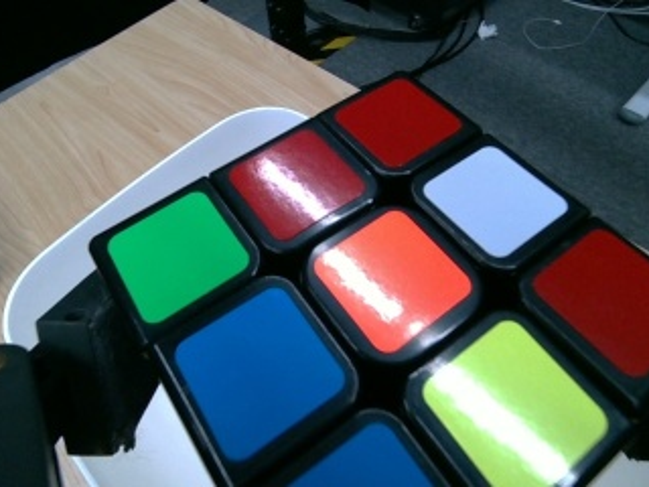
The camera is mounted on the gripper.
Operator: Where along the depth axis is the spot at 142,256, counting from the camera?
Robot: Around 73 millimeters.
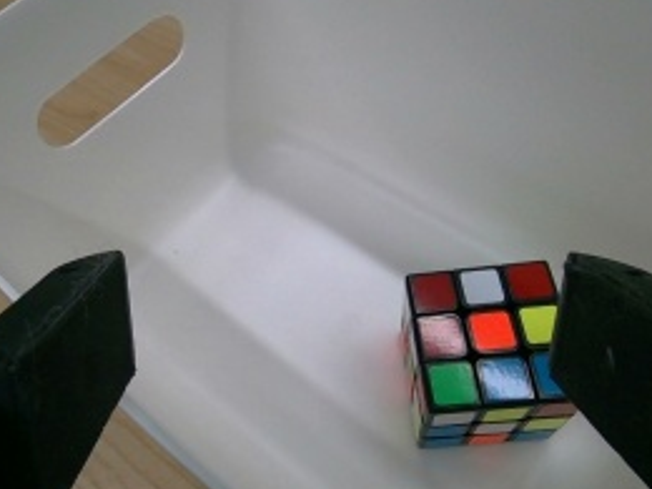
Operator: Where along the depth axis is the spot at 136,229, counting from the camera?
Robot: Around 291 millimeters.
